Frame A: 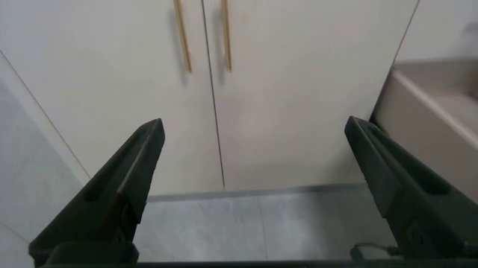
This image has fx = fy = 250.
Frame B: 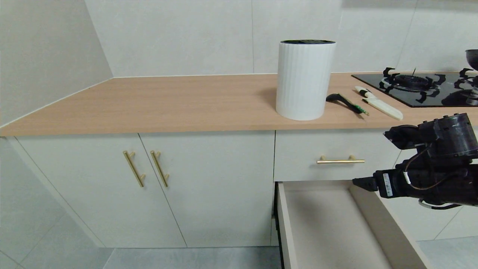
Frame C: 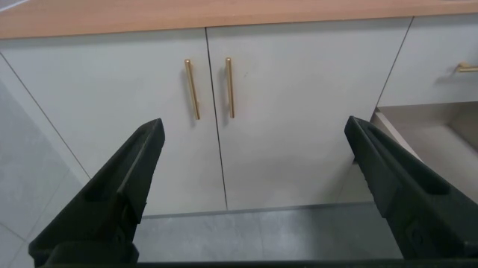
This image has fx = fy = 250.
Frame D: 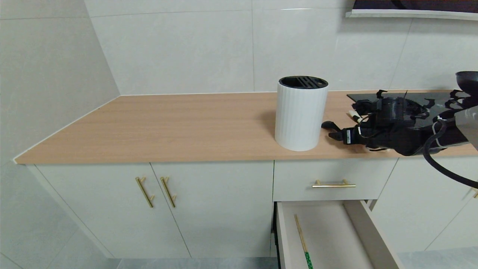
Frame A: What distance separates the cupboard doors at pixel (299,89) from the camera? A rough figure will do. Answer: 55 centimetres
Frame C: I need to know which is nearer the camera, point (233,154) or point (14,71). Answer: point (14,71)
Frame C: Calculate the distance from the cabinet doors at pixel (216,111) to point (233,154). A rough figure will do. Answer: 15 centimetres
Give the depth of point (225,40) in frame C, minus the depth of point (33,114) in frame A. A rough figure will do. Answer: -8 centimetres
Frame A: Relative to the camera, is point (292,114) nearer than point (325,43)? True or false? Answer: false
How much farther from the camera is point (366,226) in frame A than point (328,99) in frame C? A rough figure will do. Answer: 24 centimetres
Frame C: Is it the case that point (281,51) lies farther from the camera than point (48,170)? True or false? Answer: false
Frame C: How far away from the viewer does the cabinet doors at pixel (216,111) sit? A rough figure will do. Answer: 56 centimetres
